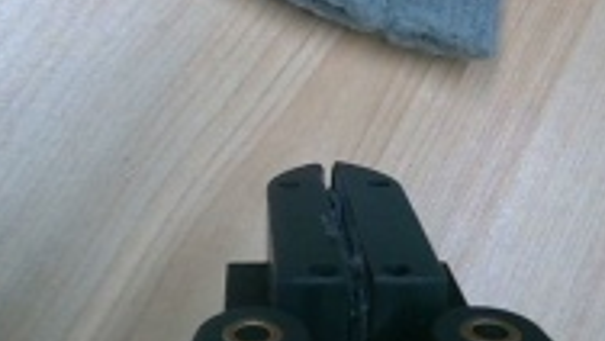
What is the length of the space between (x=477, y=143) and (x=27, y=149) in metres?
0.09

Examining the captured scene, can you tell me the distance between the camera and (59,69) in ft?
0.47

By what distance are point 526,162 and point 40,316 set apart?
0.345 feet

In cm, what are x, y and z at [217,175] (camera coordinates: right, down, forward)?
(-1.7, 0.1, 14.2)

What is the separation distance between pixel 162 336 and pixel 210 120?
0.147 feet

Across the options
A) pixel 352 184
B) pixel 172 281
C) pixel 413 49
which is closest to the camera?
pixel 352 184

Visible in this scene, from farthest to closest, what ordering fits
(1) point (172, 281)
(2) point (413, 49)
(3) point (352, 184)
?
(2) point (413, 49)
(1) point (172, 281)
(3) point (352, 184)

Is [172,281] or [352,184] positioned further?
[172,281]

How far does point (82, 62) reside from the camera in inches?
5.69

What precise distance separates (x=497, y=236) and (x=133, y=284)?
7.5 centimetres

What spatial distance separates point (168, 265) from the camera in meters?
0.13

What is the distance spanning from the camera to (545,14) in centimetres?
16.7

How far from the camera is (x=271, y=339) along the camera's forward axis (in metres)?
0.07

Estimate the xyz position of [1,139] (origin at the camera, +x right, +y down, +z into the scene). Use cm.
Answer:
(-5.9, -0.6, 13.7)

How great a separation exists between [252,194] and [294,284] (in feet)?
0.20

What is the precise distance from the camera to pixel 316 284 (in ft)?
0.27

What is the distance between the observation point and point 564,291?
0.15 metres

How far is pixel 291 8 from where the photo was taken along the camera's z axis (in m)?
0.16

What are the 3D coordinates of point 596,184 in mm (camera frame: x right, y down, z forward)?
(64, 3, 155)

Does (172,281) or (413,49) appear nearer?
(172,281)

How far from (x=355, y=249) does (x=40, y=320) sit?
6.8 centimetres

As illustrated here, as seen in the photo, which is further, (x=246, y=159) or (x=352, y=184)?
(x=246, y=159)

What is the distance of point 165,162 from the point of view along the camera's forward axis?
0.462 feet
